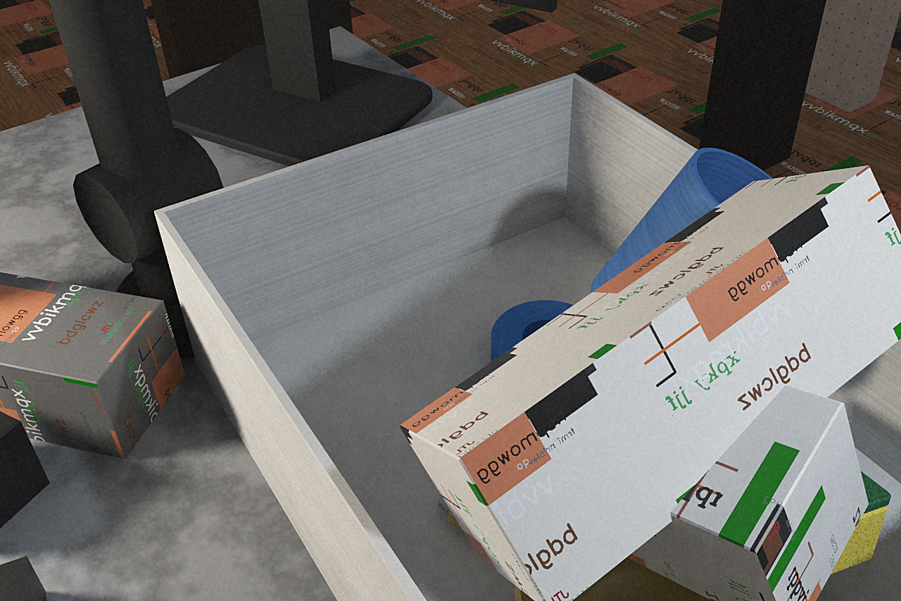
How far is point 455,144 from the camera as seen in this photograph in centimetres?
63.0

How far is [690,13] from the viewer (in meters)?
2.704

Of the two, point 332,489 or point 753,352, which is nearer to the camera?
point 753,352

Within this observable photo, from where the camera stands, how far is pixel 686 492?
354 millimetres

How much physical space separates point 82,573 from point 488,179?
0.357 meters

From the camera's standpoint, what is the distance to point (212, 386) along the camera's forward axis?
1.954 ft

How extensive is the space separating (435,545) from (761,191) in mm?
244

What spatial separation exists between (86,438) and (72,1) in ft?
0.802

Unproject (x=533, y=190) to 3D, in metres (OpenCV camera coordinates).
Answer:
(0.061, -0.081, 0.694)

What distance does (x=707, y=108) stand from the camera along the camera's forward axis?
193.4 cm

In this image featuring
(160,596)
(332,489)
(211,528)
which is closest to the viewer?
(332,489)

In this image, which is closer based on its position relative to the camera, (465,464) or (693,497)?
(465,464)

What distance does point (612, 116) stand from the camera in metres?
0.631

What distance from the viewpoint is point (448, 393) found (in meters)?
0.396

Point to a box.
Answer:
(662, 376)

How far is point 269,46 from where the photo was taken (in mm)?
859

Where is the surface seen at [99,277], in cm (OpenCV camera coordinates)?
(-25.6, -1.7, 69.3)

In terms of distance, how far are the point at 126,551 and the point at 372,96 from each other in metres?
0.496
